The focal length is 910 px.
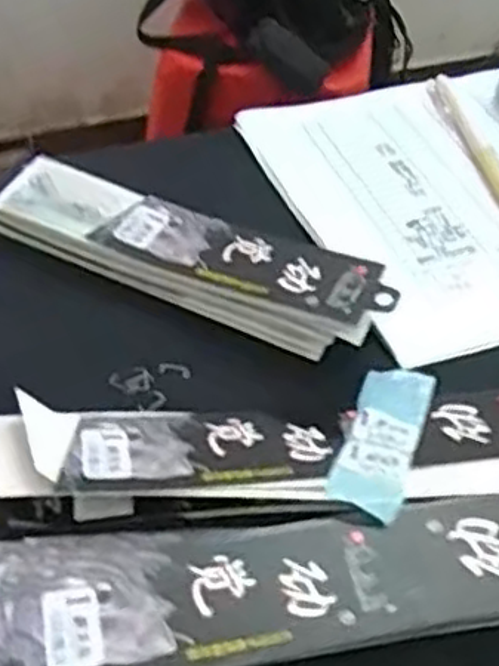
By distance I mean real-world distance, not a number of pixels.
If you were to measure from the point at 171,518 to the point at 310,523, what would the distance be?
5.8cm

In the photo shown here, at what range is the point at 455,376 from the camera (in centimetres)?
44.8

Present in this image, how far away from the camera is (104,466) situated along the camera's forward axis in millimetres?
381

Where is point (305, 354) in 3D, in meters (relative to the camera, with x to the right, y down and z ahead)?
(0.027, 0.010, 0.455)

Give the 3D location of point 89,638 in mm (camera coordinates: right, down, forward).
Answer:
(-58, 109, 334)

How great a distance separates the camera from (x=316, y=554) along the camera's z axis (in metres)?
0.365

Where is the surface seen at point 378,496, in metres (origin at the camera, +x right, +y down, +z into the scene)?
(0.052, 0.066, 0.382)

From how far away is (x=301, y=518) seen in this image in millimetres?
379

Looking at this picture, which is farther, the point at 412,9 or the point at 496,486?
the point at 412,9

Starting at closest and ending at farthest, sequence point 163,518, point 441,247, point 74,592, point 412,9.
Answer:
1. point 74,592
2. point 163,518
3. point 441,247
4. point 412,9

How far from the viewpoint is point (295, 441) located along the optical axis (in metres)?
0.408

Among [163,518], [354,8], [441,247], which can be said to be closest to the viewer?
[163,518]

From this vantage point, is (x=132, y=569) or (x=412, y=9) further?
(x=412, y=9)

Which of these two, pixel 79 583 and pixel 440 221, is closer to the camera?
pixel 79 583

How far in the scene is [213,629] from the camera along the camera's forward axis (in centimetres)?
34.4

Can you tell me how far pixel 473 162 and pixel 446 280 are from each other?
3.96 inches

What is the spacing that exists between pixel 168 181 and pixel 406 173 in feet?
0.484

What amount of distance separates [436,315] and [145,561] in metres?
0.203

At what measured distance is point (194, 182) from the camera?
56.8 centimetres

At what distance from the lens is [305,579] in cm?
35.8

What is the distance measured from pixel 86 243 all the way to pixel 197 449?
0.131 m

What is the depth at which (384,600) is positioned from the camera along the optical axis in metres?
0.355

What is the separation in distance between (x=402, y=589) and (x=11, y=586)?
0.147m
